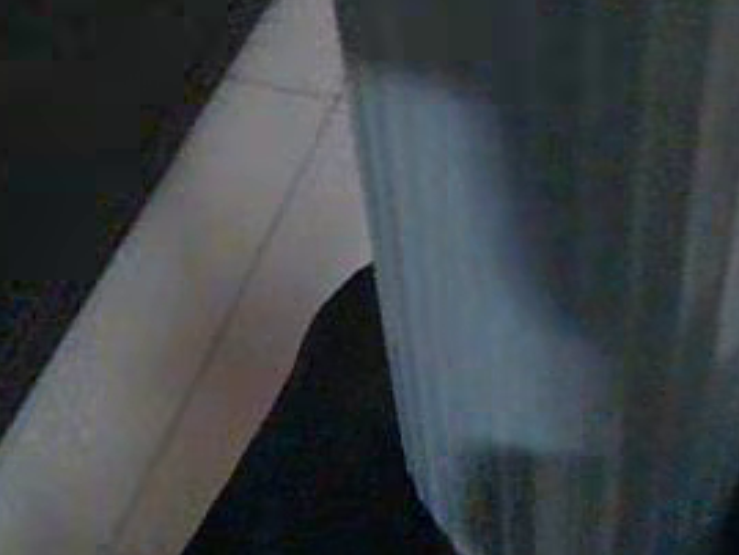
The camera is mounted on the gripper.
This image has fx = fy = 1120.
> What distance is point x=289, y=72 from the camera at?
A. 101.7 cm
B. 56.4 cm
A
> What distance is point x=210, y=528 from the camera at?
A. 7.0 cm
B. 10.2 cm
A
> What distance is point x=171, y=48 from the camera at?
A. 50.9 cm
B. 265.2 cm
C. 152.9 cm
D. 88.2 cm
D
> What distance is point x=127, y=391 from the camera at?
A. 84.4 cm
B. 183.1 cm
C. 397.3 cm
A
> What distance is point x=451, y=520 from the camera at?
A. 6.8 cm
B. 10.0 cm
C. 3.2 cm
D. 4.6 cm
A
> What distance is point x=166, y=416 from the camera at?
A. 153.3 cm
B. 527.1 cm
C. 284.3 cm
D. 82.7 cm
D
